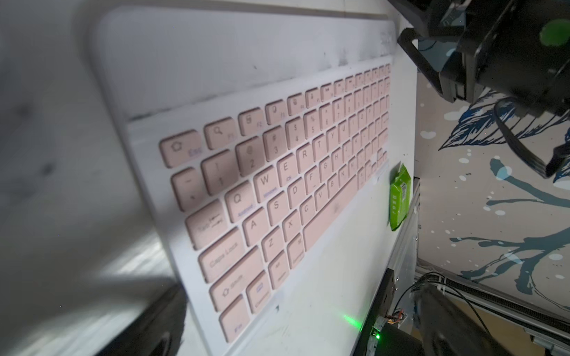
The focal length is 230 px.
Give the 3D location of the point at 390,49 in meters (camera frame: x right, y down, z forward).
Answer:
(0.109, -0.124, 0.228)

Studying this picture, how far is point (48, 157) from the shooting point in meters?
0.07

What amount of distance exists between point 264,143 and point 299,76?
4.3 cm

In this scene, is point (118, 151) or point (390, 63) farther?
point (390, 63)

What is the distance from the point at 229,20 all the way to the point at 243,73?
0.02 meters

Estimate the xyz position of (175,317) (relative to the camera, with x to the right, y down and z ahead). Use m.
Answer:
(-0.040, 0.048, 0.093)

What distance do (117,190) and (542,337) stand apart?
803 mm

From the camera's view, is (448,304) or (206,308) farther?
(206,308)

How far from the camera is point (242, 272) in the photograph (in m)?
0.12

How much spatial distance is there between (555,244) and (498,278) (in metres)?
0.16

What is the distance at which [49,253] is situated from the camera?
0.07 m

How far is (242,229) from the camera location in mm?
118

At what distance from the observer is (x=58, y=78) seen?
0.06m

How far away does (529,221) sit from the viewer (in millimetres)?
405

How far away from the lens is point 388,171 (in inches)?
11.79

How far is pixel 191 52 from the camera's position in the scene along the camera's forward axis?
84 millimetres

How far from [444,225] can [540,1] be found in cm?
50.5

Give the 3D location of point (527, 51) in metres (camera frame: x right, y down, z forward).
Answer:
(0.151, -0.073, 0.131)

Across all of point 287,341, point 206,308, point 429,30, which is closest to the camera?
point 206,308

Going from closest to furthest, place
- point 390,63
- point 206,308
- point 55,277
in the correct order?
point 55,277, point 206,308, point 390,63

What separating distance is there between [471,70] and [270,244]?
170 mm

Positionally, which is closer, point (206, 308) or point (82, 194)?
point (82, 194)

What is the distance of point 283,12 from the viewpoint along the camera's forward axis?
111mm
